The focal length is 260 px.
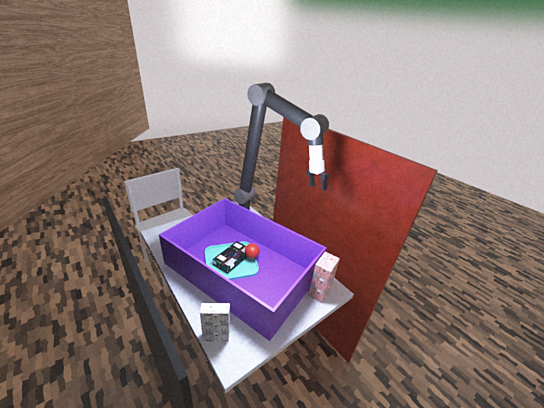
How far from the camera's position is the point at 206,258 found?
1.25 metres

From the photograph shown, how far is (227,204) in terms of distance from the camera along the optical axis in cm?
140.0

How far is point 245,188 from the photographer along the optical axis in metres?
1.40

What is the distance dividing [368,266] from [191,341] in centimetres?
131.0

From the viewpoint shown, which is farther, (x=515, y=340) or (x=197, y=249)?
(x=515, y=340)

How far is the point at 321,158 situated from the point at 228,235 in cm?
64.7

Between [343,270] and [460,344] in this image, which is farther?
[460,344]

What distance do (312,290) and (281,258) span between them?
25.0 cm

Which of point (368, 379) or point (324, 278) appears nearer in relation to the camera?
point (324, 278)

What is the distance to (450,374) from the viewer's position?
1.78 meters

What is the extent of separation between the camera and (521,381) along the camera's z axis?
1.78 meters

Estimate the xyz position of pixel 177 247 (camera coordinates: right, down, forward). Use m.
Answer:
(-0.384, 0.175, 1.068)

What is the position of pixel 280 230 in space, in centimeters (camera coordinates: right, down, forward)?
(4.0, 12.7, 124.7)

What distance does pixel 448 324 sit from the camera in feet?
6.92

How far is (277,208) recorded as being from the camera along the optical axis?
195.7cm

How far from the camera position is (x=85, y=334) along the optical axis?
1.81 meters

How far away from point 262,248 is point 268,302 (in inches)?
12.64
